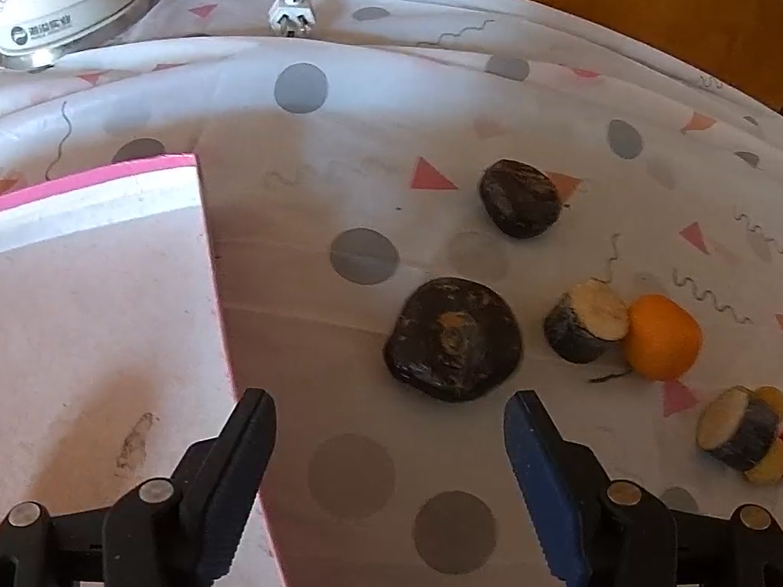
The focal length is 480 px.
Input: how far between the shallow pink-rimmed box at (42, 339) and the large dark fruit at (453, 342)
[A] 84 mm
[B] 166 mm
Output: [B]
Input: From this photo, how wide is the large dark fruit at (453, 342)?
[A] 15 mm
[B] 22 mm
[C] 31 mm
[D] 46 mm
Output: [D]
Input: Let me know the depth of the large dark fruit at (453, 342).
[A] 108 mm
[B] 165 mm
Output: [B]
